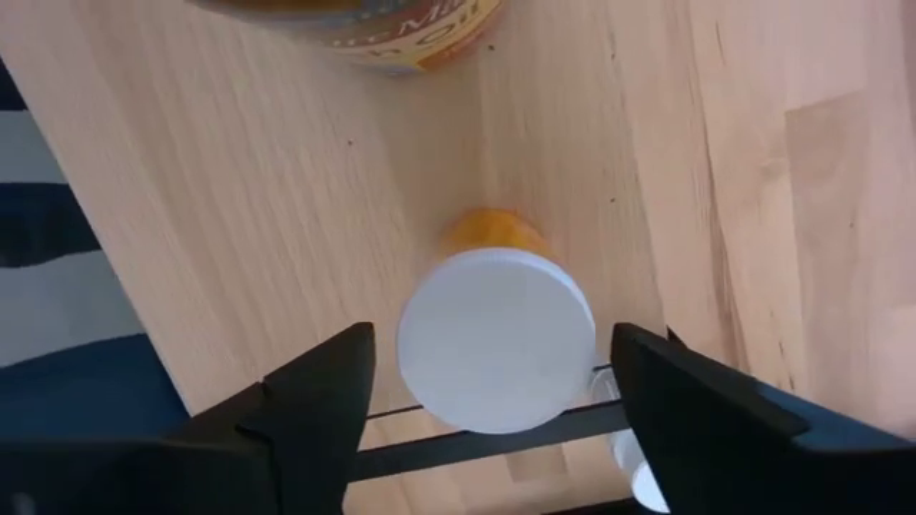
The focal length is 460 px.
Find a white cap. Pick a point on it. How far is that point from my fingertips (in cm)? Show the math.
Where the fingertips would meet: pixel (499, 339), depth ≈ 10.9 cm
White cap: pixel (497, 322), depth ≈ 10.0 cm
Ahead = object depth - fingertip depth = 10.0 - 10.9 = -0.9 cm
Right of the fingertips ≈ -0.1 cm
Down from the fingertips ≈ -0.5 cm
Distance = √(ahead² + right² + down²) = √((-0.9)² + (-0.1)² + (-0.5)²) = 1.0 cm
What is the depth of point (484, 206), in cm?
15.6
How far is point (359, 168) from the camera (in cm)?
15.5
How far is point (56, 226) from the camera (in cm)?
71.6
